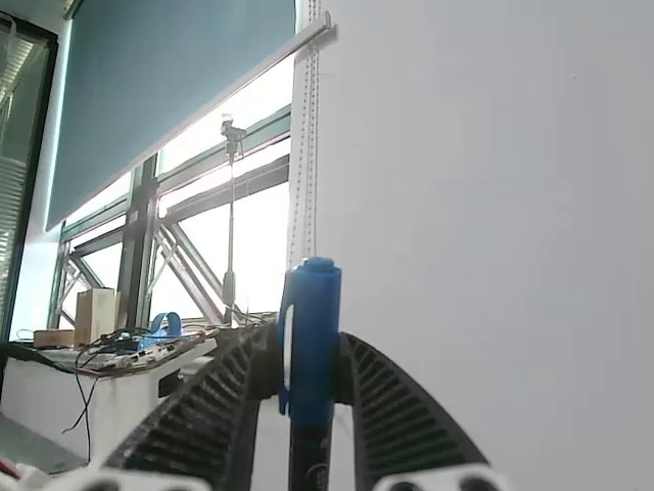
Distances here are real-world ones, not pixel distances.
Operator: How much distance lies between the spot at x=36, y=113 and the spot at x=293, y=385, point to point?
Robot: 2.943 m
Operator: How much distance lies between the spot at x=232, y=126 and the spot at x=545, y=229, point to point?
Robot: 0.972 m
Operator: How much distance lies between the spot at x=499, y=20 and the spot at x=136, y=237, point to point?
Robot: 1.508 m
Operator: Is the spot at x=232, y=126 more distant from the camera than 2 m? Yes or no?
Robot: no
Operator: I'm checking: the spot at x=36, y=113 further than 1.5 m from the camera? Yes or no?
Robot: yes
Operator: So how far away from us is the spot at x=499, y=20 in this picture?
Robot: 0.541 m
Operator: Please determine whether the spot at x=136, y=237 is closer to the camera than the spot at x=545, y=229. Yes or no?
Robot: no
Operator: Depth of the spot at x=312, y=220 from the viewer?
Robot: 0.729 m
